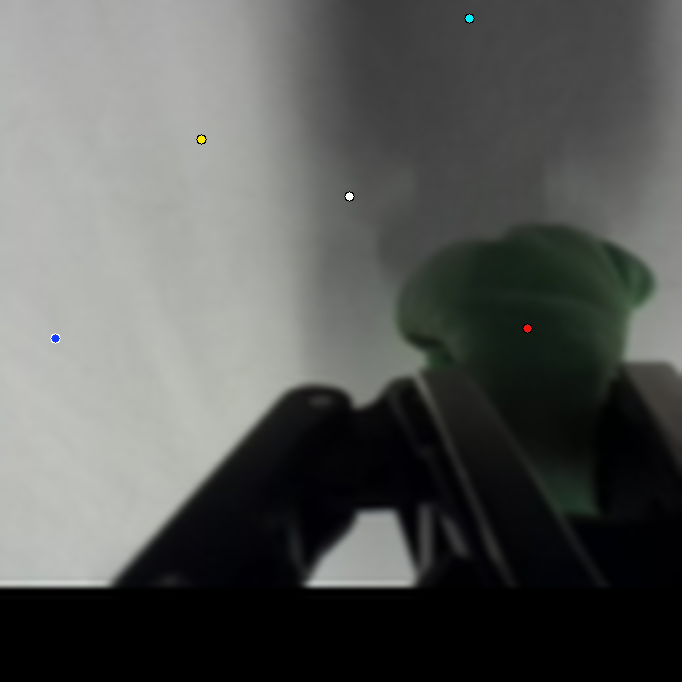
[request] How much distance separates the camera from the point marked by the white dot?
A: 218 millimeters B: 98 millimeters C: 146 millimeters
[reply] A
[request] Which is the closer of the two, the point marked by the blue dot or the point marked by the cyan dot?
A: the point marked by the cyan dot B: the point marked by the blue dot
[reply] A
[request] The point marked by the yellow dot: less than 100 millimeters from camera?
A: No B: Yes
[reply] A
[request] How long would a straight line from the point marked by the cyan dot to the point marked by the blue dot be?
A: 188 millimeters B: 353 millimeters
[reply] A
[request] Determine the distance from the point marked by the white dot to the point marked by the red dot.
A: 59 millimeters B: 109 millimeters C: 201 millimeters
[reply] B
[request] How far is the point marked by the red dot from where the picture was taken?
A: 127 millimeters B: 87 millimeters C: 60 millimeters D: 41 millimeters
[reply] A
